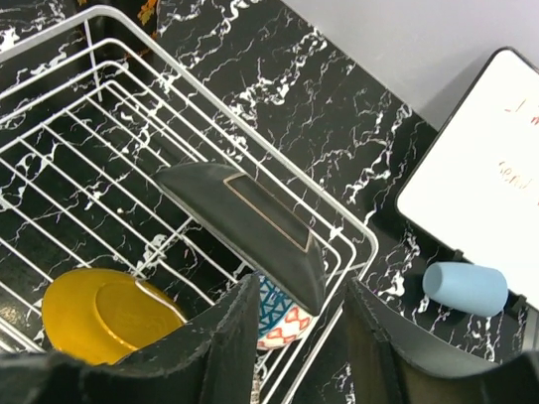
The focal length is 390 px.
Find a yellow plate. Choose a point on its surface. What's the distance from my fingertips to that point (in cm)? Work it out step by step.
Where the fingertips would meet: at (299, 287), depth: about 14.9 cm
Yellow plate: at (102, 314), depth: about 30.8 cm
Ahead = object depth - fingertip depth = 30.8 - 14.9 = 15.9 cm
Right of the fingertips: about -15.9 cm
Down from the fingertips: about 4.3 cm
Total distance = sqrt(ahead^2 + right^2 + down^2) = sqrt(15.9^2 + (-15.9)^2 + 4.3^2) = 22.9 cm
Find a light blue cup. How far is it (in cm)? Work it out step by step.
Location: (472, 289)
Opposite edges: (423, 278), (506, 296)
Apparent size = sqrt((506 - 423)^2 + (296 - 278)^2) = 85 px
Real size: about 12.1 cm
Distance = focal length * real size / apparent size = 390 * 12.1 / 85 = 55.5 cm
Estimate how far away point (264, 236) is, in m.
0.34
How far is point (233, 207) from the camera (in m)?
0.34
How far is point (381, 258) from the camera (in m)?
0.59
